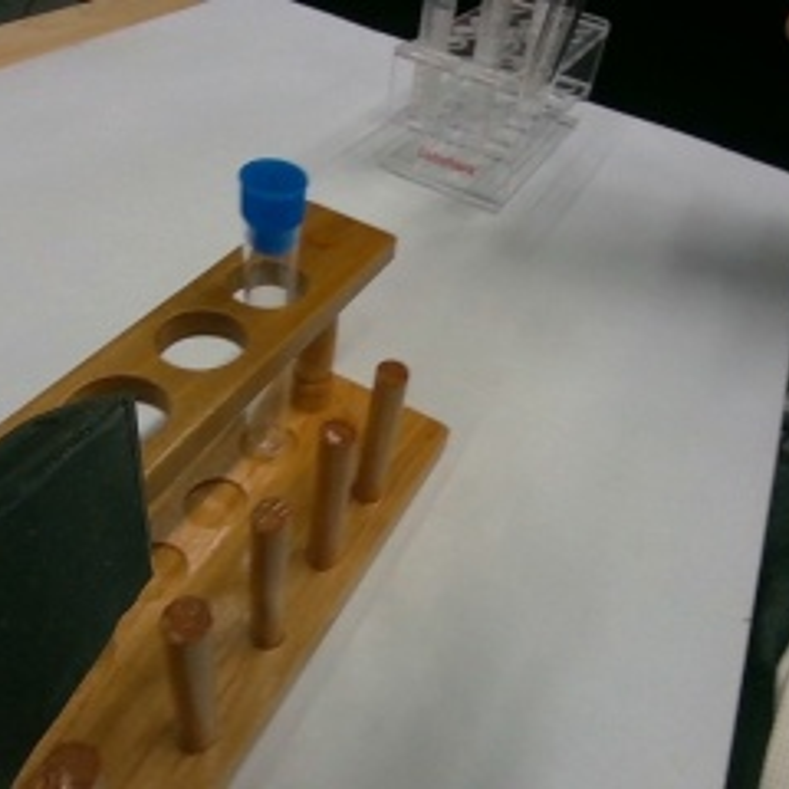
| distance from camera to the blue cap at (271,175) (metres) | 0.170 |
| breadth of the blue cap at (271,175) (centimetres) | 1.4 |
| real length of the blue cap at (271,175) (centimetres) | 2.2 |
